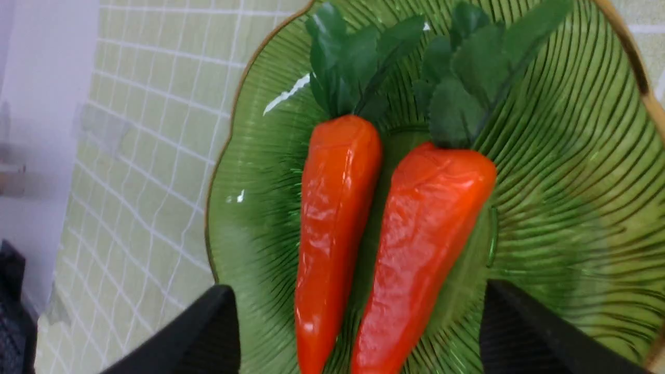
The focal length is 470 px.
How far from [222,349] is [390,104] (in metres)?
0.176

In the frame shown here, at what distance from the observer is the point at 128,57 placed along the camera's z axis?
0.566m

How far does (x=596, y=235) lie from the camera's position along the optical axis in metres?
0.175

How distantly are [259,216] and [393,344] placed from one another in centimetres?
13.3

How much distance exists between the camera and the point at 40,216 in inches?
28.92

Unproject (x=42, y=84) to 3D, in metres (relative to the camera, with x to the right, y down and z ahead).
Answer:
(-0.519, -0.192, 0.819)

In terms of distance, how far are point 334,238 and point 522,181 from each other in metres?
0.093

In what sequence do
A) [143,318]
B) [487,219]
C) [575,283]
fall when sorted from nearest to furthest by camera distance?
1. [575,283]
2. [487,219]
3. [143,318]

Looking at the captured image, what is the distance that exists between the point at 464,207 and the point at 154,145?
394mm

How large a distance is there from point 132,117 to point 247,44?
22.7cm

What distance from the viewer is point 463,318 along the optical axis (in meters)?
0.219

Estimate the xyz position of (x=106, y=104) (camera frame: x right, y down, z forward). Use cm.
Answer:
(-29.8, -11.6, 59.9)

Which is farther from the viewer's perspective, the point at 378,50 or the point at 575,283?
the point at 378,50

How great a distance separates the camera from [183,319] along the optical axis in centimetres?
9.7

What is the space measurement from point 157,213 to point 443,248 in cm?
35.2

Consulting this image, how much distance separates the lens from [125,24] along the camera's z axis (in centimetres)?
58.2

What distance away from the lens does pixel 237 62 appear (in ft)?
1.290

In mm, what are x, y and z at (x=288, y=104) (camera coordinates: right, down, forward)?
(-34, -56, 291)

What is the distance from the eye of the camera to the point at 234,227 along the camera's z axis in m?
0.309

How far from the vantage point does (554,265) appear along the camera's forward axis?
0.626 feet

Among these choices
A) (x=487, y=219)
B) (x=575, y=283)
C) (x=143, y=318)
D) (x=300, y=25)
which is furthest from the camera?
(x=143, y=318)

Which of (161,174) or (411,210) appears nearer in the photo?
(411,210)

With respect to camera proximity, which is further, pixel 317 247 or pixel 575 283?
pixel 317 247
